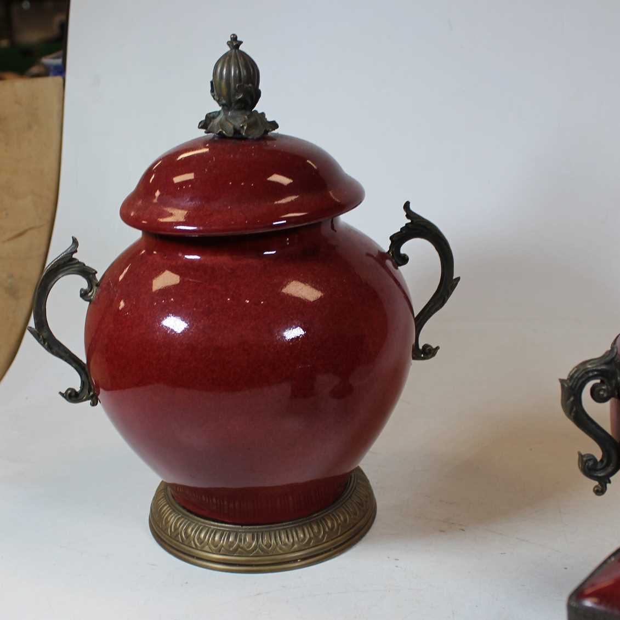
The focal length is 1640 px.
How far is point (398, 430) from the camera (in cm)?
137.6
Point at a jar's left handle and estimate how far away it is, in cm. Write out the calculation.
Pixel: (45, 330)
Edge pixels: (72, 238), (72, 402)
Size in the image = 402 − 238 = 164 px
Real size ≈ 11.5 cm
Distance from the camera = focal length × real size / size in the image = 1640 × 11.5 / 164 = 115.0 cm
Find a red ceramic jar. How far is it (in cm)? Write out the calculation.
Pixel: (251, 336)
Edge pixels: (234, 40), (259, 567)
Size in the image = √((259 − 234)² + (567 − 40)²) = 528 px
Real size ≈ 35.4 cm
Distance from the camera = focal length × real size / size in the image = 1640 × 35.4 / 528 = 110.0 cm
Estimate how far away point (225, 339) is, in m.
1.074
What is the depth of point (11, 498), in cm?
125.7
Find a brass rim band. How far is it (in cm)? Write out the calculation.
Pixel: (264, 537)
Edge pixels: (157, 540), (373, 522)
Size in the image = √((373 − 157)² + (540 − 522)²) = 217 px
Real size ≈ 15.4 cm
Distance from the camera = focal length × real size / size in the image = 1640 × 15.4 / 217 = 116.4 cm
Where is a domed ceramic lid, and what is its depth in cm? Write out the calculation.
Pixel: (238, 169)
Edge pixels: (123, 200), (332, 158)
Size in the image = √((332 − 123)² + (200 − 158)²) = 213 px
Real size ≈ 14.2 cm
Distance from the camera = focal length × real size / size in the image = 1640 × 14.2 / 213 = 109.3 cm
